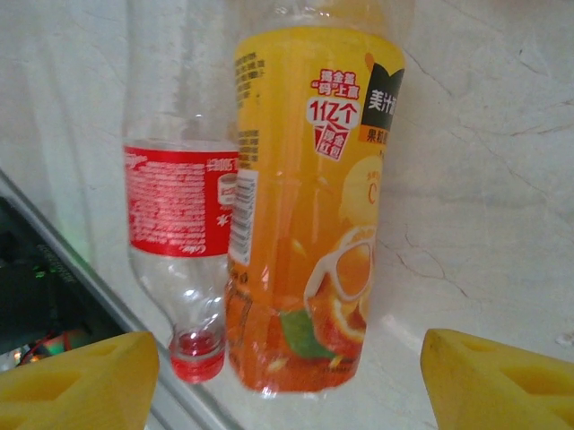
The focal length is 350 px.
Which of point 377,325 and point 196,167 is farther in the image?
point 377,325

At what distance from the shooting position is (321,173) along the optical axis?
112 mm

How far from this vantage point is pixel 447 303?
152 mm

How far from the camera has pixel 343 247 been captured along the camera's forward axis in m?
0.118

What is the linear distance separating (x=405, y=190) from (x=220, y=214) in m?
0.081

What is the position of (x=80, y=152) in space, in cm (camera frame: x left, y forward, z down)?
(14.6, 25.2, -4.6)

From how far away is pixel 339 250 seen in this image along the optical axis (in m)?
0.117

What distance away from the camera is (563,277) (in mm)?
132

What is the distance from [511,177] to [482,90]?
3.6 centimetres

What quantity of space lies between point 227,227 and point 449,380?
0.332 ft

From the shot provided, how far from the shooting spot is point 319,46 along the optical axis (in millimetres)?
103

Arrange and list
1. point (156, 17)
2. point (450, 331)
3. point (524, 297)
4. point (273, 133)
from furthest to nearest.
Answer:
point (156, 17) → point (524, 297) → point (273, 133) → point (450, 331)

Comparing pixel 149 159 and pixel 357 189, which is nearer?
pixel 357 189

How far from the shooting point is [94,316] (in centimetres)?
25.8

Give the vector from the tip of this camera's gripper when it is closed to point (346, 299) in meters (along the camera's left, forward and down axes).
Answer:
(-0.021, 0.030, -0.006)

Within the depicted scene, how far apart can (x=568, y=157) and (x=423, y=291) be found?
0.075 meters

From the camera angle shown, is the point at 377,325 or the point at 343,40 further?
the point at 377,325

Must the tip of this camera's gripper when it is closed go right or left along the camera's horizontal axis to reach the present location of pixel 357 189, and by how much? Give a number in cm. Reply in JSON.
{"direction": "right", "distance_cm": 2.3}

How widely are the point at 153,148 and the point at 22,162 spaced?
0.221 m

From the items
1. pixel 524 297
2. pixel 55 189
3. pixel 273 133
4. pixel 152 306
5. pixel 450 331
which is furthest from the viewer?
pixel 55 189

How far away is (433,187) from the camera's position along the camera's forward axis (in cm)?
14.9

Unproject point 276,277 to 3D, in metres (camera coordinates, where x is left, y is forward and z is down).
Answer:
(0.002, 0.118, 0.020)

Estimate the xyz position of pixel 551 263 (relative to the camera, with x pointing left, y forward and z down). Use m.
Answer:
(-0.103, 0.133, 0.018)

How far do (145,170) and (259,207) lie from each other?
5.5 cm

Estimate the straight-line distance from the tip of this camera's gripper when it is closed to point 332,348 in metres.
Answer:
0.039

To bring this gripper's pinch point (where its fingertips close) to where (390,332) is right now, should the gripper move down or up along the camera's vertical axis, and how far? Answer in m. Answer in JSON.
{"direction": "down", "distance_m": 0.020}

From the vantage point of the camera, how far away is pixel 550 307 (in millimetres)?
135
